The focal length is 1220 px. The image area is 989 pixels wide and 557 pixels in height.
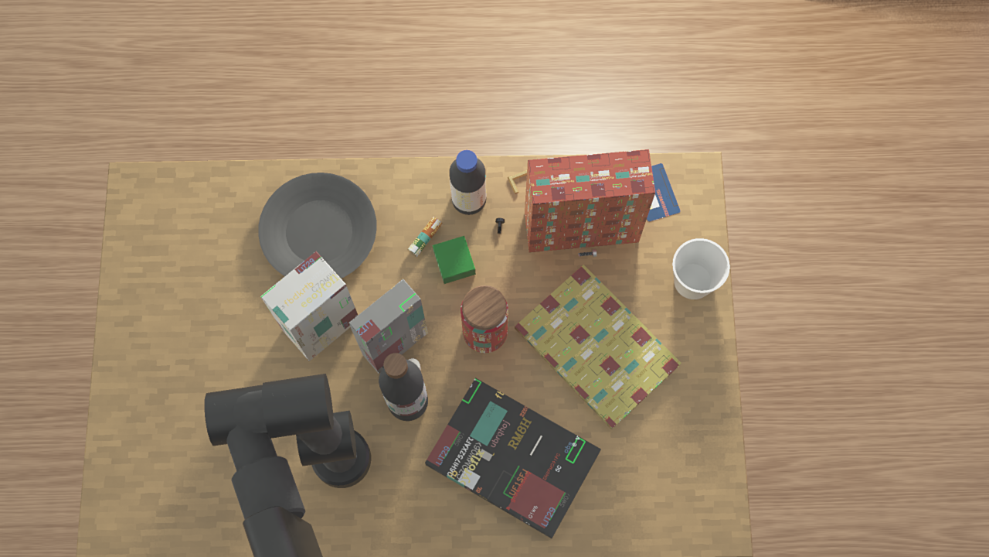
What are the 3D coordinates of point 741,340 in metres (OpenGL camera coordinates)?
(0.535, -0.133, -2.647)

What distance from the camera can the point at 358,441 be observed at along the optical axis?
5.716ft

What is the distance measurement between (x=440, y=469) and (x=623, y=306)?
36.5 cm

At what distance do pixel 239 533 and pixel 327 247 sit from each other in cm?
44.2

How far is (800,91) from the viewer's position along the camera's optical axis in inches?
111.19

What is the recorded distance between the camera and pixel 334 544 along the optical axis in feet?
5.69

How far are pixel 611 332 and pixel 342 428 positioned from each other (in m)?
0.45

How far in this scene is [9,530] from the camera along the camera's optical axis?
2.53 m

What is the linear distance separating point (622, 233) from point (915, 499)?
1130 millimetres

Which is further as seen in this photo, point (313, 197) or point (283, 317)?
point (313, 197)

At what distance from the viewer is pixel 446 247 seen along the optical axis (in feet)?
6.03

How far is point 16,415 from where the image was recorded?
8.536 ft

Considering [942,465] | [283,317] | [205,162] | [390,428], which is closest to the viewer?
[283,317]

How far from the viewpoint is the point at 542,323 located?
71.49 inches

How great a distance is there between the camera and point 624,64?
2.85 m

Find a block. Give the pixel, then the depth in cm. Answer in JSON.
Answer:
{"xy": [453, 259], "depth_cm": 183.2}

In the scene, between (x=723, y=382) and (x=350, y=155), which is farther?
(x=350, y=155)

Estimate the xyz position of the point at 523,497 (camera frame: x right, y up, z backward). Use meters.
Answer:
(0.041, -0.309, -1.729)
